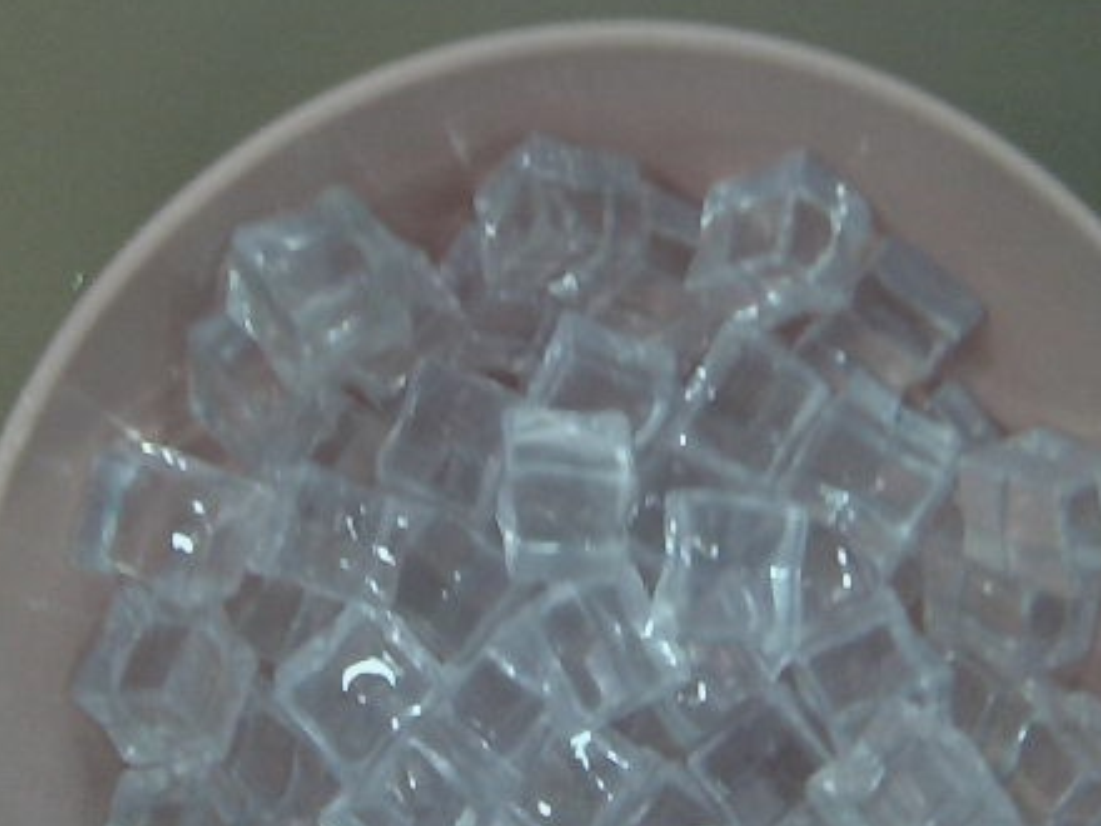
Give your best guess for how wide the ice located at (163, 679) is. 2.7 centimeters
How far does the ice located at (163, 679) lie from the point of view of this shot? 19.5 centimeters
